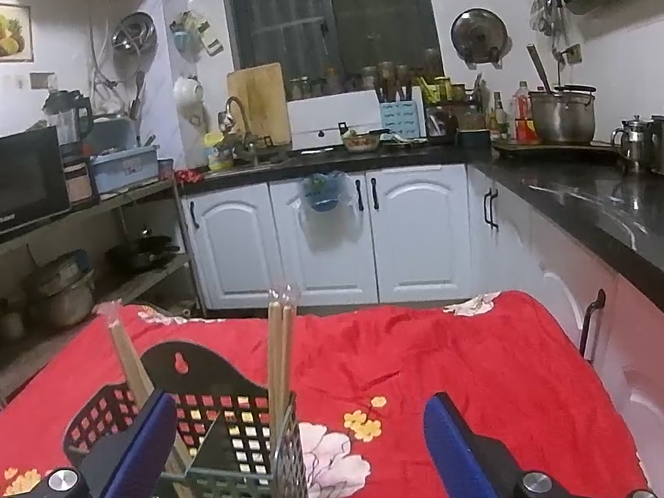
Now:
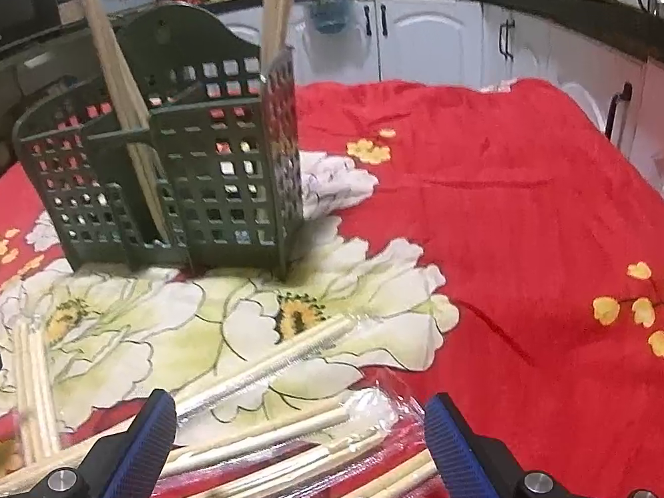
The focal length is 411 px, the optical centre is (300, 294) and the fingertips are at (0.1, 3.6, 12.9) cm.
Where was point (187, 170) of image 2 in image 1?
out of view
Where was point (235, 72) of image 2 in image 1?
[248, 404]
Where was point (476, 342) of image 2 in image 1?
out of view
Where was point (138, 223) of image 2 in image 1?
out of view
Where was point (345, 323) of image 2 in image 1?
out of view
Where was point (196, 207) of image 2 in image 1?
out of view
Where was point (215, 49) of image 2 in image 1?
[229, 385]
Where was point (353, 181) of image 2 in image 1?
[349, 474]
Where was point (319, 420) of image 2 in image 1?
out of view
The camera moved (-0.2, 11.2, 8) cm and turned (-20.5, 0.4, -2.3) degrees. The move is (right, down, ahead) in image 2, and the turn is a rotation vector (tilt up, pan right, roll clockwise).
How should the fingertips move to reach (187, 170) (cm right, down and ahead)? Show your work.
Same point in image 1: out of view, so can't triangulate
Estimated depth ≈ 20.7 cm
Right of the camera ≈ -6.0 cm
Down from the camera ≈ -6.6 cm
From the fingertips = (right, down, depth) - fingertips = (-6.0, -6.6, 20.7) - (0.1, 3.6, 12.9) = (-6.1, -10.2, 7.8) cm
Between the fingers? no
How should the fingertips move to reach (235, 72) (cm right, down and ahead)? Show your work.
Same point in image 1: (248, 404)
Lens distortion: too large to triangulate
Estimated depth ≈ 23.1 cm
Right of the camera ≈ -4.1 cm
Down from the camera ≈ -14.0 cm
From the fingertips = (right, down, depth) - fingertips = (-4.1, -14.0, 23.1) - (0.1, 3.6, 12.9) = (-4.2, -17.6, 10.2) cm
Between the fingers? no
